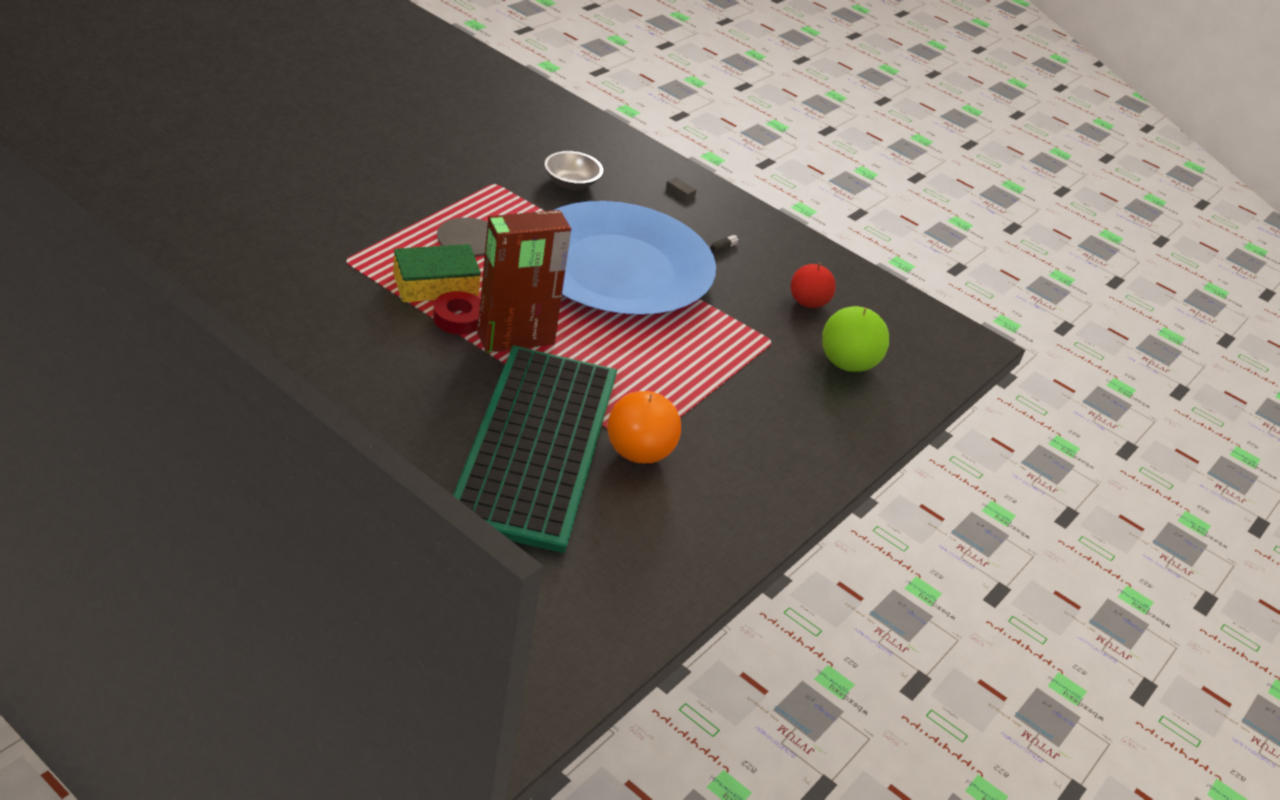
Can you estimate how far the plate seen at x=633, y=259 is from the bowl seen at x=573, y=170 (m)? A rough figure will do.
0.2 metres.
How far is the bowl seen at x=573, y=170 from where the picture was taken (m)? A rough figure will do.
1.9 metres.
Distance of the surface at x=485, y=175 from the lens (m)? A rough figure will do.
1.9 metres.
